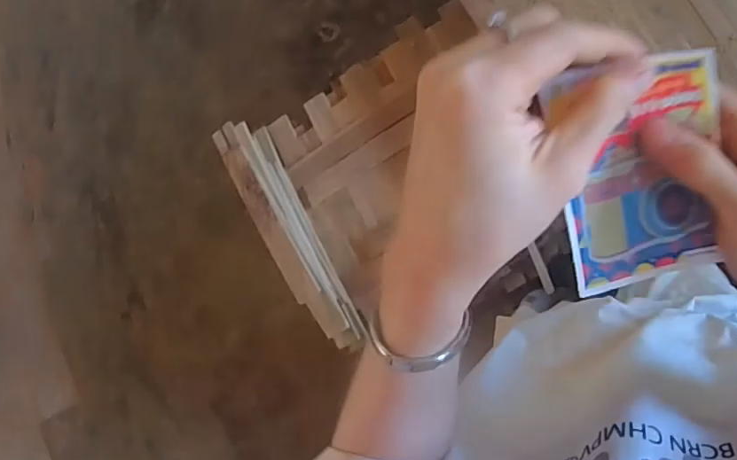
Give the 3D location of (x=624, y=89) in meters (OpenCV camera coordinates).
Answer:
(0.100, -0.059, 0.196)

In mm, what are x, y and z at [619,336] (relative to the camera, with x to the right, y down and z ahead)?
(195, 83, 390)

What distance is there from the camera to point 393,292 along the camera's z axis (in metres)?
0.25

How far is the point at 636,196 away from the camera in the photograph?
0.23 metres

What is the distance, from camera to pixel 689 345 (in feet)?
1.17

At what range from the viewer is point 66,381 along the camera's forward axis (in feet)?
6.32

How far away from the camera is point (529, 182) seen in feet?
0.65

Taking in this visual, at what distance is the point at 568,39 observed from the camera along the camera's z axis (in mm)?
194

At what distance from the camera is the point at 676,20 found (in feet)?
2.25

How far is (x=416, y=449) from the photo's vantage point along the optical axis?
12.85 inches

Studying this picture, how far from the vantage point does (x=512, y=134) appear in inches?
7.55
